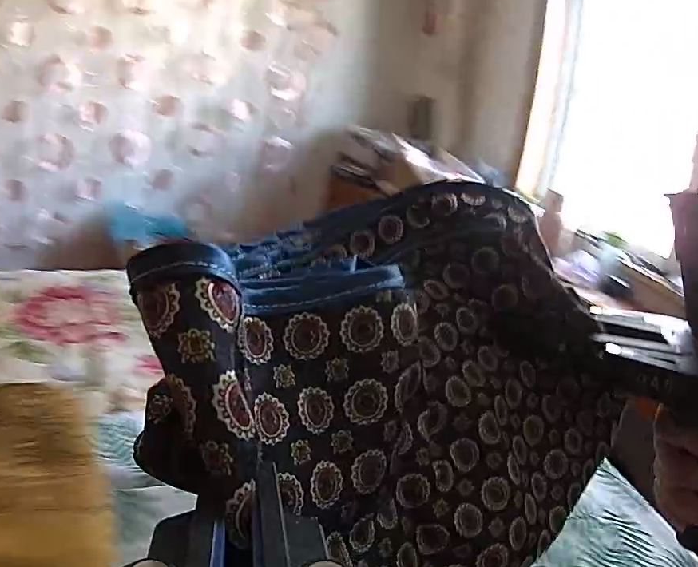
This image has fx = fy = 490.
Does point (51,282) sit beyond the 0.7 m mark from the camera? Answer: Yes
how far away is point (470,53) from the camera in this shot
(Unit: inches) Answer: About 75.4 in
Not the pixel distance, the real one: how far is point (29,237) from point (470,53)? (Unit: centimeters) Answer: About 191.7 cm
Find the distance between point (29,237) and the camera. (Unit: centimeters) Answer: About 153.5 cm
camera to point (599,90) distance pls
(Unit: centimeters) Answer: About 157.4 cm
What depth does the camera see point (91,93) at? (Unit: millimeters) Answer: About 1495 mm
